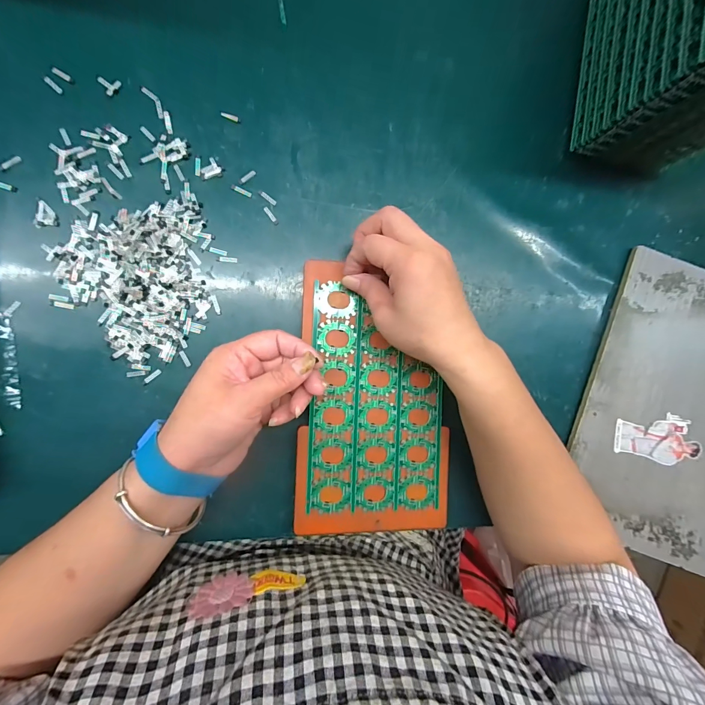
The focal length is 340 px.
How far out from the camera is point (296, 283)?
311 mm

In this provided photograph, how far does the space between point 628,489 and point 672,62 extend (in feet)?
1.20

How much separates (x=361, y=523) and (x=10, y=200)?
39.2 cm

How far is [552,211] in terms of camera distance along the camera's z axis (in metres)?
0.35

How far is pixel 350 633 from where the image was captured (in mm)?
187

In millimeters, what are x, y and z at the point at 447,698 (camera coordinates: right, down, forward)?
(47, 169, 167)

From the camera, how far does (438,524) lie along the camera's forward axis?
1.025 feet

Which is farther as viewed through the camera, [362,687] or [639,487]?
[639,487]

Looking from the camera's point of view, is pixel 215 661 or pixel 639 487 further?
pixel 639 487

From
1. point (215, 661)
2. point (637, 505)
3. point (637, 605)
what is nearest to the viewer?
point (215, 661)

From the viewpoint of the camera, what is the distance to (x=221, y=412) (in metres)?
0.22

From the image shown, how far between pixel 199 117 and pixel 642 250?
449 millimetres

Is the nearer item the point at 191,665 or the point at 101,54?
the point at 191,665

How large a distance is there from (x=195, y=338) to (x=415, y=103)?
0.30m

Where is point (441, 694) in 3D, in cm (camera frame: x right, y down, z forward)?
(4.4, 16.8, 16.7)

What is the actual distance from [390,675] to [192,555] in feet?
0.71

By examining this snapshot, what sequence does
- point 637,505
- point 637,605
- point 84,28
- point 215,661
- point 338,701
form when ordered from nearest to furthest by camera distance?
point 338,701 → point 215,661 → point 637,605 → point 84,28 → point 637,505

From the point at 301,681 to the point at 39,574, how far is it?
18.8 centimetres

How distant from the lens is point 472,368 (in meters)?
0.24

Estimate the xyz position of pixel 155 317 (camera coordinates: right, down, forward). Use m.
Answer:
(-0.166, -0.030, 0.288)

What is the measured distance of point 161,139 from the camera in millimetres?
288

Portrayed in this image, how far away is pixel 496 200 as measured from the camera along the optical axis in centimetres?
33.6

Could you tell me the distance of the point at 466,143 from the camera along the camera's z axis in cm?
33.1
